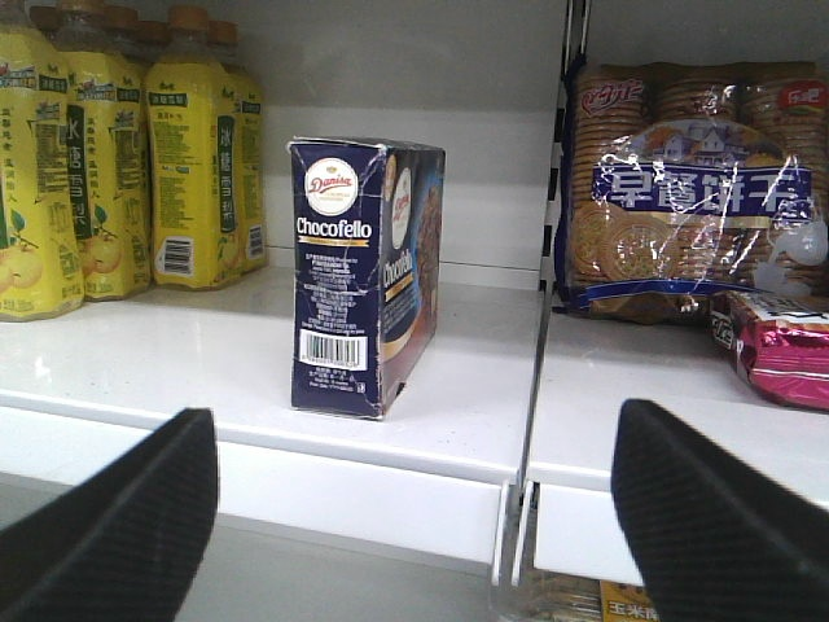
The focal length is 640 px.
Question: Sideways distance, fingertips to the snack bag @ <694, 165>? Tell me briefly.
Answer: 19.7 centimetres to the right, approximately.

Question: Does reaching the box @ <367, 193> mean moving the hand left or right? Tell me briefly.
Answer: That's left.

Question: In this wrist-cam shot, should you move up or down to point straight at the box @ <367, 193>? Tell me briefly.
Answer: Nudge it up.

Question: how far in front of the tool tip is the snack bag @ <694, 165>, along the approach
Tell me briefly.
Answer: Roughly 34.1 centimetres ahead of the tips.

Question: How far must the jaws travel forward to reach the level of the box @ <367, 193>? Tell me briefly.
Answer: 15.8 centimetres along the approach axis.

